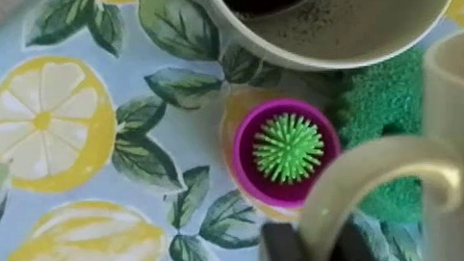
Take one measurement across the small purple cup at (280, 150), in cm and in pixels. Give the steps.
True size ≈ 6.1 cm
Opposite edges: (249, 194), (313, 105)
Size in the image = √((313 - 249)² + (194 - 105)²) = 110 px
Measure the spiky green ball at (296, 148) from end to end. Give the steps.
True size ≈ 3.8 cm
Opposite edges: (253, 148), (323, 148)
Size in the image = 323 - 253 = 70 px
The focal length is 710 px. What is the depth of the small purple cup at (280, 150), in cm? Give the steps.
Depth = focal length × true size / size in the image = 710 × 6.1 / 110 = 39.4 cm
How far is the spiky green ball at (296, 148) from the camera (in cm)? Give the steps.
Depth = focal length × true size / size in the image = 710 × 3.8 / 70 = 38.5 cm
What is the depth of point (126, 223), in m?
0.40
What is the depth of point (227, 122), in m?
0.41
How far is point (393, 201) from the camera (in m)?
0.39
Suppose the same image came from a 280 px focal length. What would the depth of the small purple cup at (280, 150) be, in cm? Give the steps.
Depth = focal length × true size / size in the image = 280 × 6.1 / 110 = 15.5 cm
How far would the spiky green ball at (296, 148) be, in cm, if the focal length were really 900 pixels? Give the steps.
Depth = focal length × true size / size in the image = 900 × 3.8 / 70 = 48.9 cm
